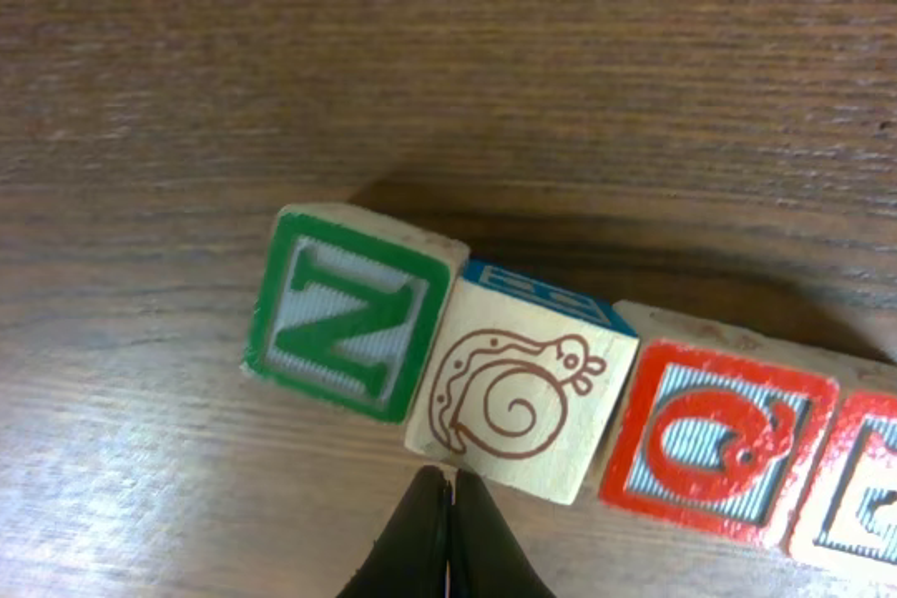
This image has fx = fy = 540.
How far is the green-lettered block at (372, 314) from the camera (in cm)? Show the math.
Physical span ≈ 2.9 cm
Endpoints: (264, 276), (432, 335)
Span in pixels = √((432 - 264)² + (335 - 276)²) = 178 px
Distance from the camera = focal length · physical span / span in pixels = 540 · 2.9 / 178 = 8.8 cm
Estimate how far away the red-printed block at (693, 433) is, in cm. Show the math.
Physical span ≈ 2.9 cm
Endpoints: (626, 415), (810, 466)
Span in pixels = √((810 - 626)² + (466 - 415)²) = 191 px
Distance from the camera = focal length · physical span / span in pixels = 540 · 2.9 / 191 = 8.2 cm
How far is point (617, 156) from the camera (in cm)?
10.7
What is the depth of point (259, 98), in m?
0.113
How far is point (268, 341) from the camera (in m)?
0.090
